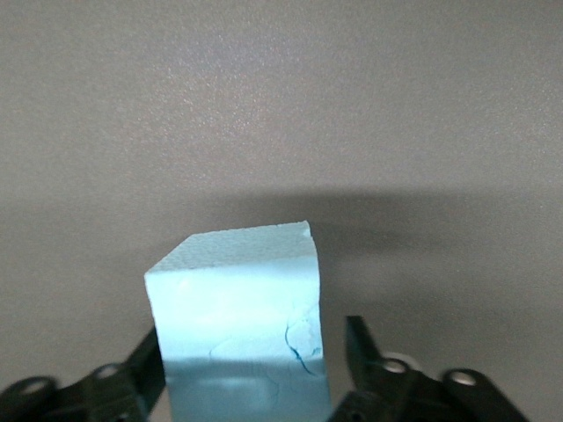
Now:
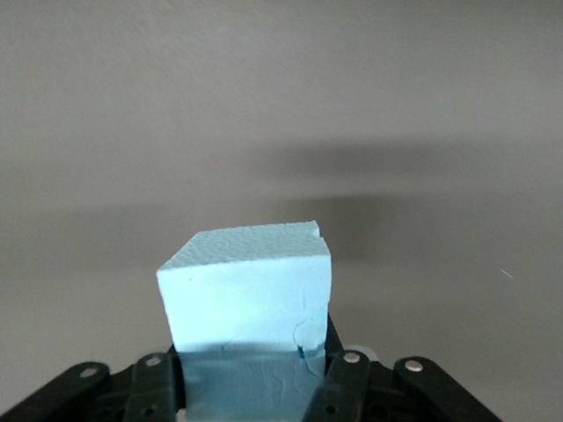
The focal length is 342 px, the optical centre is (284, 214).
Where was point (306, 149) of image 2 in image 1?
[386, 231]
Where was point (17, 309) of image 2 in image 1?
out of view
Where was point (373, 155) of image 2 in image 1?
[514, 242]
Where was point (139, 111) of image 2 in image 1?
[72, 154]
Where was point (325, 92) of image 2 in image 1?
[427, 124]
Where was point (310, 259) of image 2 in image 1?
moved
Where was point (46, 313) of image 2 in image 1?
out of view
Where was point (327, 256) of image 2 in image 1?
moved
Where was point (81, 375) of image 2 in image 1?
on the gripper
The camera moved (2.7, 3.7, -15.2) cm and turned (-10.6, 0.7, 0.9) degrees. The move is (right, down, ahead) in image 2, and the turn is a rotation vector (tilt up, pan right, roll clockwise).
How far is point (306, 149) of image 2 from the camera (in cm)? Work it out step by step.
In image 1: (386, 231)
Lens distortion: small
Corrected for the turn = (386, 231) rotated by (10.6, -0.7, -0.9) degrees = (382, 166)
Shift in x = 382 - 306 = 76 px
Pixels from centre = 382 - 284 = 98 px
Depth = (focal length · move right - pixels from centre · move ahead) / shift = (342 · 2.7 - 98 · (-15.2)) / 76 = (923.4 - (-1489.6)) / 76 = 2413 / 76 = 31.8 cm
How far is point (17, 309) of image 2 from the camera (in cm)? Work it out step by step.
In image 1: out of view, so can't triangulate
Estimated depth ≈ 37.6 cm
